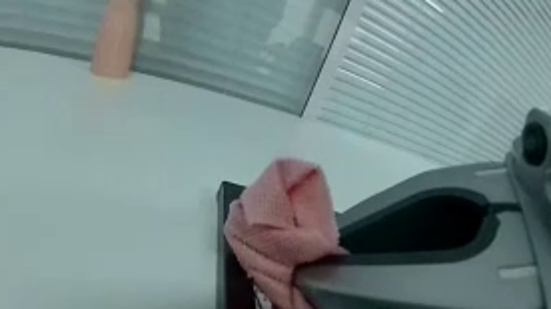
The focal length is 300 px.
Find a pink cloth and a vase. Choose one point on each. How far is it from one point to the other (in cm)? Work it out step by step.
Pink cloth: pixel (282, 226), depth: about 12.5 cm
Vase: pixel (118, 34), depth: about 36.4 cm
Difference in the image plane: about 28.5 cm
Depth difference = 36.4 - 12.5 = 23.9 cm
Total distance = sqrt(difference in the image plane^2 + depth difference^2) = sqrt(28.5^2 + 23.9^2) = 37.2 cm
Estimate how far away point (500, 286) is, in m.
0.080
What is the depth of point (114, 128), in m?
0.267
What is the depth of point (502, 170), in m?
0.119
